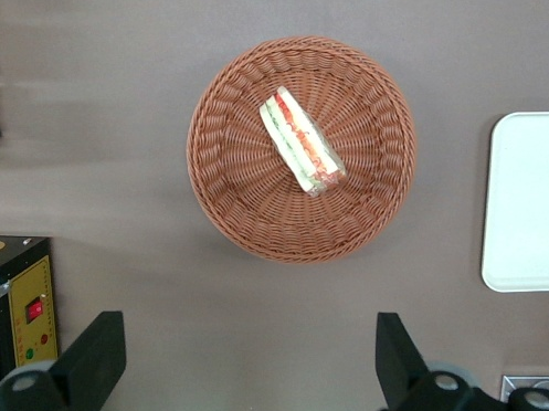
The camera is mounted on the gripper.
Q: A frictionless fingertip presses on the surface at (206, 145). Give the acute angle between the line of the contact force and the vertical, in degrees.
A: 58°.
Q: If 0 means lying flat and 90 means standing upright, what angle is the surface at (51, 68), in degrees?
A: 0°.
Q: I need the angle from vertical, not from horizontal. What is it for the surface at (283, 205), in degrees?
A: 89°.
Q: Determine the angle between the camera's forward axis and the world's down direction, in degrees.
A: 14°.
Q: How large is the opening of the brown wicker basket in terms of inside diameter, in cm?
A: 27.4 cm.
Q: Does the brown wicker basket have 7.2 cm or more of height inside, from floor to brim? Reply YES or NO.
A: NO.
